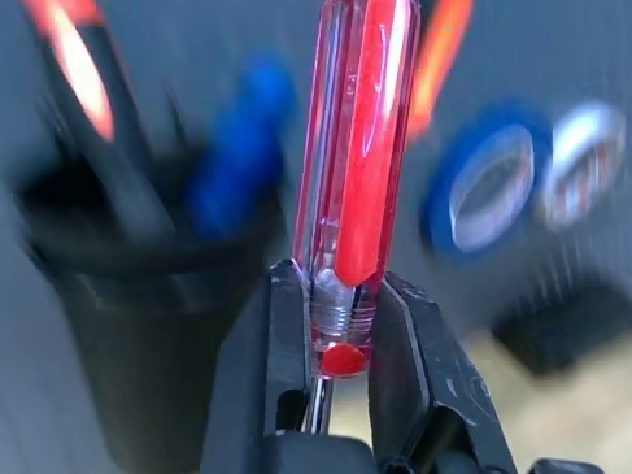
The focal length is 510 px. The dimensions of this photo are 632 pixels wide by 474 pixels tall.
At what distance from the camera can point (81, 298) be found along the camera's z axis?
0.145 metres

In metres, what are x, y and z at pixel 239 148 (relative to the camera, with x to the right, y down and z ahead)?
(-0.025, -0.029, 0.170)

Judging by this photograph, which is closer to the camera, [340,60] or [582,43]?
[340,60]

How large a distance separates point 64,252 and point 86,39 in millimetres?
72

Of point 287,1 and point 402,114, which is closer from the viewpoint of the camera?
point 402,114

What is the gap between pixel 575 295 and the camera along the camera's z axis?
0.600 m

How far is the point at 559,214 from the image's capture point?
44.1 centimetres

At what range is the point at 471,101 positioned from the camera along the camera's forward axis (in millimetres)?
322

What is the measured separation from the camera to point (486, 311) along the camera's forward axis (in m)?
0.517

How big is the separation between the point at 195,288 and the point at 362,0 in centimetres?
8.4

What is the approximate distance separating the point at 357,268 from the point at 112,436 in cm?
13.4

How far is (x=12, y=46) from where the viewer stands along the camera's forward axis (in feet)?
0.579

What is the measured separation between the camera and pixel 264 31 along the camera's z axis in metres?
0.223

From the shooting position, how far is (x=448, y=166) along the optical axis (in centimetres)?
33.9

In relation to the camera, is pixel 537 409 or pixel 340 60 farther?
pixel 537 409

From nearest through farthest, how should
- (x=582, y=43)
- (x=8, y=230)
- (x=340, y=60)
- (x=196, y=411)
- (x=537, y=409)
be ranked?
(x=340, y=60), (x=196, y=411), (x=8, y=230), (x=582, y=43), (x=537, y=409)

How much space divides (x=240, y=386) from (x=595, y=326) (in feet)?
1.903

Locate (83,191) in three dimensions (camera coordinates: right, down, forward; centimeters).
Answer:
(-8.1, -1.6, 17.6)

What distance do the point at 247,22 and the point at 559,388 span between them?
1.585 ft

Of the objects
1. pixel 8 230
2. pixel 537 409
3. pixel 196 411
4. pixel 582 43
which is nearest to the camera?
pixel 196 411

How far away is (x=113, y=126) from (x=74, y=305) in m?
0.060

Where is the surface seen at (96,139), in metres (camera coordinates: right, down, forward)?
(-0.072, -0.032, 0.168)

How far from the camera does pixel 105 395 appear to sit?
0.568 feet
